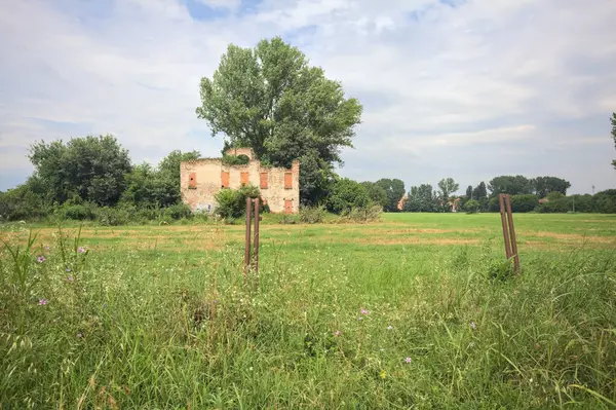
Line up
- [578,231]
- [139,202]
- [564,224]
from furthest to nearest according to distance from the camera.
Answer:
[139,202] > [564,224] > [578,231]

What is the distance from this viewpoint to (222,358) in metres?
3.38

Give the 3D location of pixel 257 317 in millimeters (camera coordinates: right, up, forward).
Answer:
(-518, -1140, 4039)

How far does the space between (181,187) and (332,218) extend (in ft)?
45.1

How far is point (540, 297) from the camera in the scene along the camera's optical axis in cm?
421

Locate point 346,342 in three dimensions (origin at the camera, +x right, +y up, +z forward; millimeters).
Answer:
(377, -1348, 3885)

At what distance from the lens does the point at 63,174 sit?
109 ft

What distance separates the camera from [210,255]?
20.0ft

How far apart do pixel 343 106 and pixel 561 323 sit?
1758 inches

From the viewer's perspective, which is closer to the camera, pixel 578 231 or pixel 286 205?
pixel 578 231

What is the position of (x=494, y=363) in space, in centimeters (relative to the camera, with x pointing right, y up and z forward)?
(161, -137, 343)

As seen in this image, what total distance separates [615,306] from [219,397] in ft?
12.7

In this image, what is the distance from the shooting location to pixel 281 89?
44.1 metres

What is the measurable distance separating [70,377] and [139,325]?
65 centimetres

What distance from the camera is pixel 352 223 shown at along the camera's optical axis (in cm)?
3139

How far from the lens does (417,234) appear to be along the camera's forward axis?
19.7 meters

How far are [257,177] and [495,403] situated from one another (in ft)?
113

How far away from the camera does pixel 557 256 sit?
22.7 feet

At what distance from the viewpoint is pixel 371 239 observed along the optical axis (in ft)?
53.9

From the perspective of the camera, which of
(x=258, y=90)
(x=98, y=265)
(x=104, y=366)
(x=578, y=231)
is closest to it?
(x=104, y=366)

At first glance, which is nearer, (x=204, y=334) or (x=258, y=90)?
(x=204, y=334)

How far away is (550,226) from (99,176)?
34628mm

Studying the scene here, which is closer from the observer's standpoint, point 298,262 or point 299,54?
point 298,262
